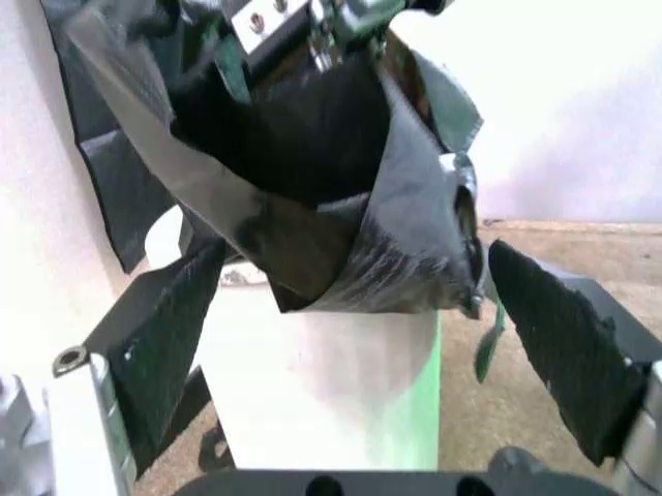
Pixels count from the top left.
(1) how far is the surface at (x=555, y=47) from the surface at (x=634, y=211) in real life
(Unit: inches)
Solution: 11.7 inches
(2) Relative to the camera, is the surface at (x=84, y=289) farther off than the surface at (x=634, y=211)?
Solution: No
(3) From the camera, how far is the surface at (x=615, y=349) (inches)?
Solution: Close to 2.9 inches.
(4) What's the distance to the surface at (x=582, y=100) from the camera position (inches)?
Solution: It's about 25.7 inches away.
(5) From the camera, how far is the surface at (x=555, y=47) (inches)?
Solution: Somewhere near 25.5 inches.
